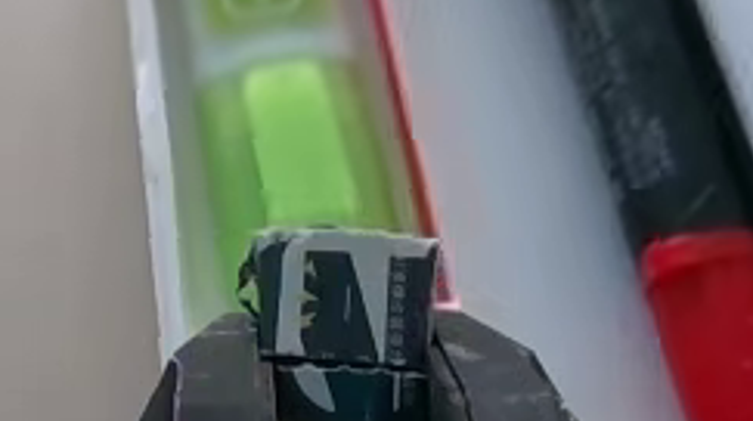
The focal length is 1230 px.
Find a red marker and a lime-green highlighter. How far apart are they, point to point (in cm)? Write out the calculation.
Red marker: pixel (714, 289), depth ≈ 16.7 cm
Lime-green highlighter: pixel (295, 147), depth ≈ 18.4 cm
Difference across the image ≈ 6.0 cm
Depth difference = 18.4 − 16.7 = 1.7 cm
Distance = √(difference across the image² + depth difference²) = √(6.0² + 1.7²) = 6.2 cm
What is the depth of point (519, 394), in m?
0.11
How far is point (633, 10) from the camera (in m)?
0.19
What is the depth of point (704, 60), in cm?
18.3
